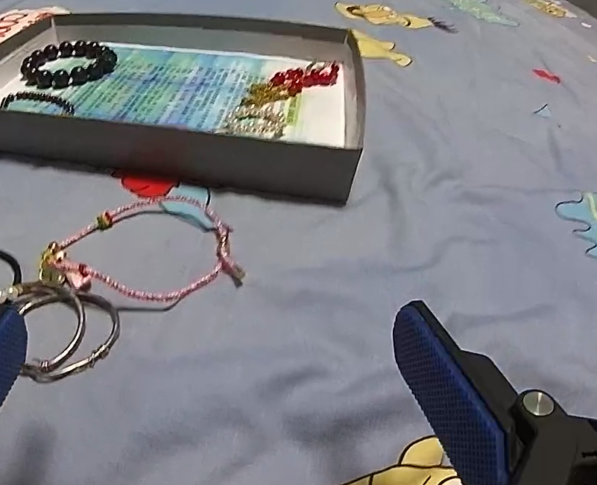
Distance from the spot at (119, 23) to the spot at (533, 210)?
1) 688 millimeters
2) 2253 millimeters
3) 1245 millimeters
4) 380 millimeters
4)
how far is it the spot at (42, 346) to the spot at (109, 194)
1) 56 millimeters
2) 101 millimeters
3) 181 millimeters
2)
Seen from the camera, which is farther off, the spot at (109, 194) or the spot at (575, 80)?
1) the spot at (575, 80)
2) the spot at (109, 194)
1)
